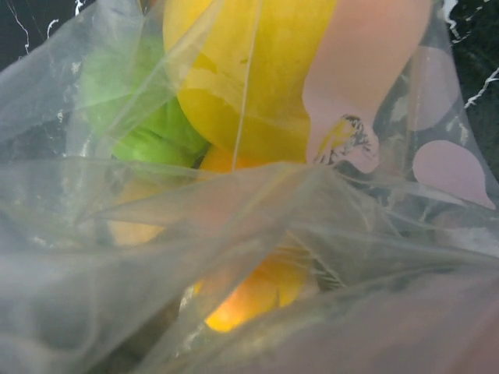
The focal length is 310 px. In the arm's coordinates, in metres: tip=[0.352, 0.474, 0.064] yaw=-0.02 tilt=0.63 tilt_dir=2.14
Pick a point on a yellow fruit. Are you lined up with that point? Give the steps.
Yellow fruit: at (291, 25)
Where the gripper would land if lowered vertically: (274, 201)
Gap right in the picture ≈ 0.020 m
Gap up in the picture ≈ 0.087 m
Picture right, in the arm's axes = (cos(yaw), sin(yaw)) = (cos(-0.02), sin(-0.02)) = (1.000, -0.020)
Picture up, in the arm's axes = (-sin(yaw), cos(yaw)) = (0.020, 1.000)
Move = gap right · picture right + gap up · picture up = 0.020 · (1.000, -0.020) + 0.087 · (0.020, 1.000) = (0.022, 0.087) m
New position = tip + move = (0.352, 0.474) + (0.022, 0.087) = (0.374, 0.561) m
Distance to move = √(0.022² + 0.087²) = 0.090 m
Lined up (within 0.02 m)? 0.090 ≥ 0.02, so no
